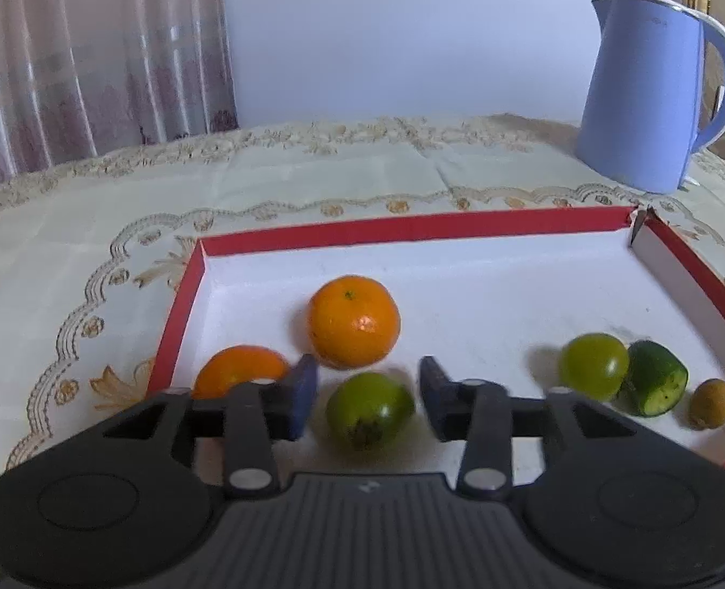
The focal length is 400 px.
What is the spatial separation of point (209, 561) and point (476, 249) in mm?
234

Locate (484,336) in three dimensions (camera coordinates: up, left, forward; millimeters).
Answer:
(-23, -64, 205)

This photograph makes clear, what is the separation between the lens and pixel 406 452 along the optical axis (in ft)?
0.51

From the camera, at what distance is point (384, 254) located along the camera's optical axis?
0.24 metres

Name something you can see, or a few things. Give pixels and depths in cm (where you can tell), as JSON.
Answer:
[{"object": "red-walled tray", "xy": [412, 225], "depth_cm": 23.7}, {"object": "green tomato", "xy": [369, 409], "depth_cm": 13.8}, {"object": "small brown round fruit", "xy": [710, 402]}]

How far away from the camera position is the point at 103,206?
0.34 metres

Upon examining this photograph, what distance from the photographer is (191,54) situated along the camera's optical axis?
36.67 inches

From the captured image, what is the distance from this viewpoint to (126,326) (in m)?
0.21

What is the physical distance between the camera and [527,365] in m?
0.19

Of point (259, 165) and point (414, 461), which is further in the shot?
point (259, 165)

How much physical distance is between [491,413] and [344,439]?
0.07m

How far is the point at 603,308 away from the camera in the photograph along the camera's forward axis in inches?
8.57

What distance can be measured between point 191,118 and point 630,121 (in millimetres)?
1114

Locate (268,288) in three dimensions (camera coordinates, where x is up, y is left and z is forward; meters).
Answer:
(0.003, 0.056, 0.235)

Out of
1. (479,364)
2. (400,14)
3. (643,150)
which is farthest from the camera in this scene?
(400,14)

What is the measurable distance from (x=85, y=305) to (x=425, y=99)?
979 mm

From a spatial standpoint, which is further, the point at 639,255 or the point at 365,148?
the point at 365,148

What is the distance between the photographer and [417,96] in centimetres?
97.0
